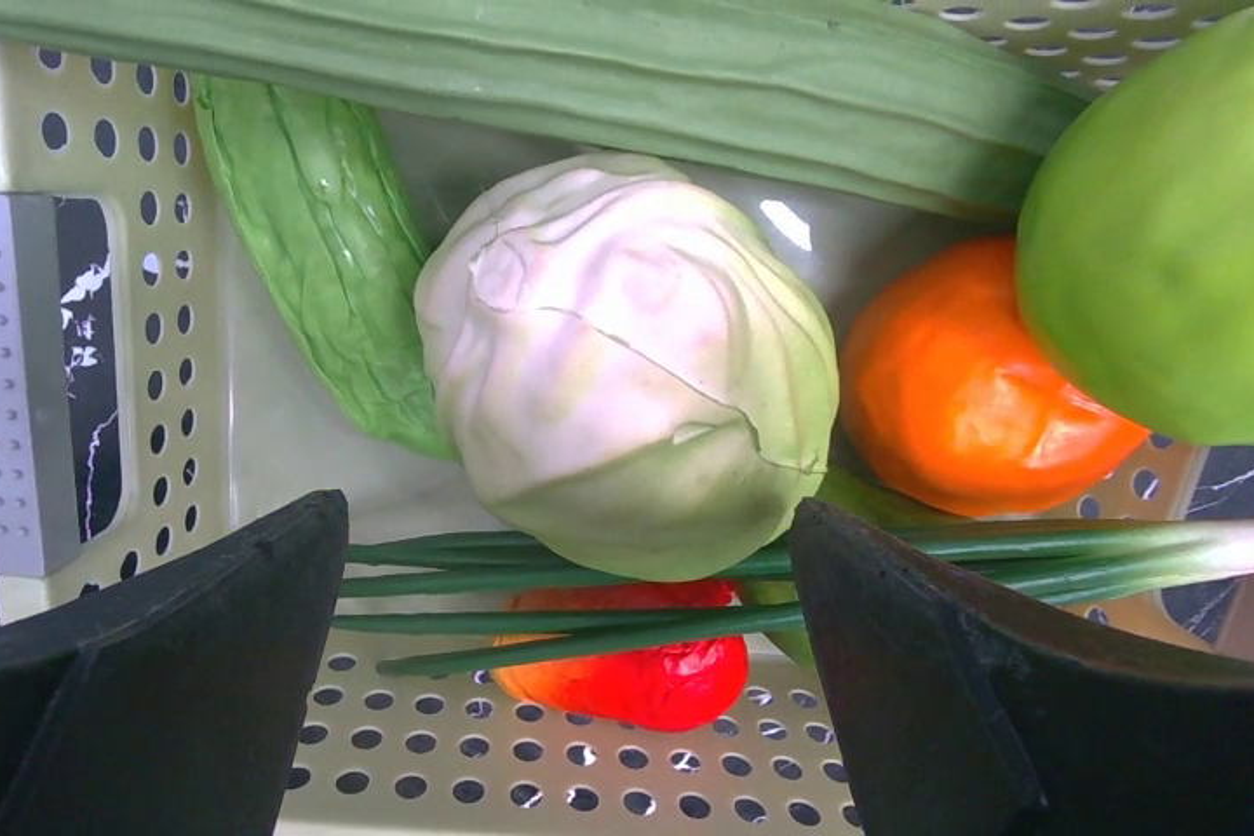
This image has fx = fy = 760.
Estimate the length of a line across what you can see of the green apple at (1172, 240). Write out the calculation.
Actual span ≈ 7.1 cm
Endpoints: (1172, 47), (1172, 436)
Span in pixels = 436 - 47 = 389 px
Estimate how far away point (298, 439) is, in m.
0.234
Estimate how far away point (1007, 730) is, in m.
0.076
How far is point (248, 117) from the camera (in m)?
0.168
